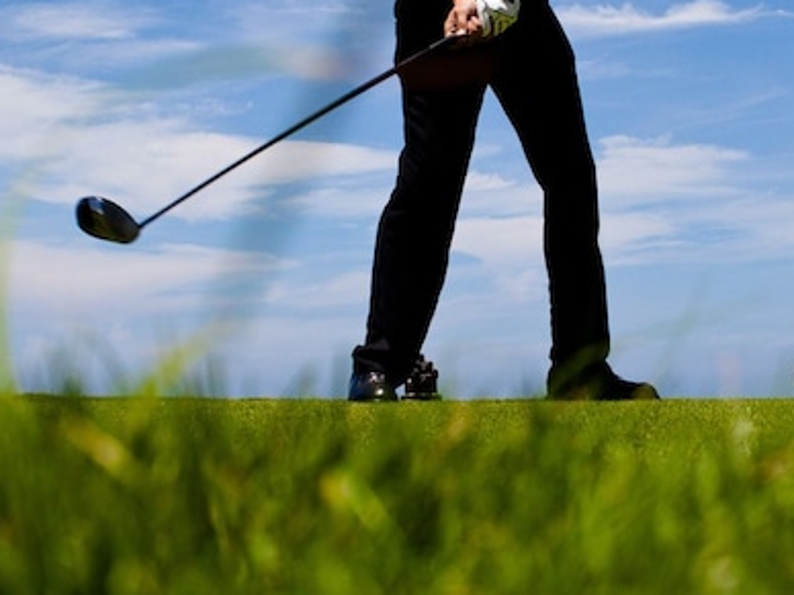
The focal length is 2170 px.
**Question:** Would the club shaft be more than 3 meters from the camera in this shot? Return JSON.
**Answer:** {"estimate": true}

**Question:** Find the distance between pixel column 422, row 17 and the camera. Give it in meters. Round it. Return JSON.
**Answer:** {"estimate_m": 5.2}

**Question:** Please report the distance between the lens and the golf club. Give it in meters. Round it. Return JSON.
**Answer:** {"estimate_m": 4.8}

**Question:** Estimate the distance between the camera and pixel column 567, row 232. Give it in meters. Round it. Return JSON.
**Answer:** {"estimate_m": 5.2}

